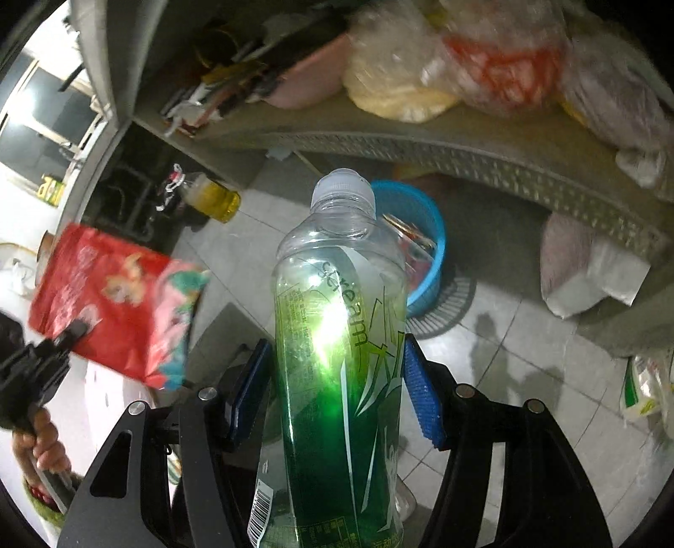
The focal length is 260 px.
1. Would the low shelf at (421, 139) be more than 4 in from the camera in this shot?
yep
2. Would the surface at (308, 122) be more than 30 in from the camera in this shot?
nope
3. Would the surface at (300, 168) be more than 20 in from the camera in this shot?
yep
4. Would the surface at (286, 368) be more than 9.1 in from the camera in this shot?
nope
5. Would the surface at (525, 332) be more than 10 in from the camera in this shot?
yep
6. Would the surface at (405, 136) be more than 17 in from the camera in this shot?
nope
